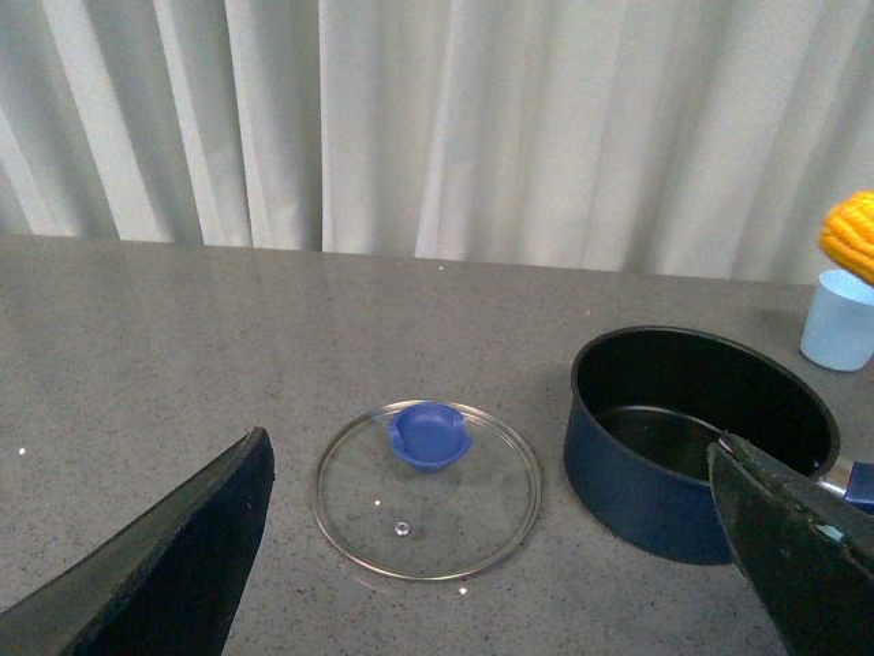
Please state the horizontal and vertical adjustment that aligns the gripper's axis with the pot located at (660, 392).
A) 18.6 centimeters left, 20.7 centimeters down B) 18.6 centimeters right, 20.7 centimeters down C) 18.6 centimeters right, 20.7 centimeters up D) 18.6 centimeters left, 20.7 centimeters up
B
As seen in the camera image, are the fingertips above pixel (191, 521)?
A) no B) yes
B
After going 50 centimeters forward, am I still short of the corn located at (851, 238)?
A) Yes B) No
B
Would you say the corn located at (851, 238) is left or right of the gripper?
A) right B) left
A
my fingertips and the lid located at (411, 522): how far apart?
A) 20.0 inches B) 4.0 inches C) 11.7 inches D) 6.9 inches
C
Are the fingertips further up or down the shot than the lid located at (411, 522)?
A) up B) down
A
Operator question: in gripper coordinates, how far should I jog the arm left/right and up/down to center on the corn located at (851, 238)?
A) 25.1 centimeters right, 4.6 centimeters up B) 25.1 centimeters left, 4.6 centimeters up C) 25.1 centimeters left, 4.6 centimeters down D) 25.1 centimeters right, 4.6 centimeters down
D
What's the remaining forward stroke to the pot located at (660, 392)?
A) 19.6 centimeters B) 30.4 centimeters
B
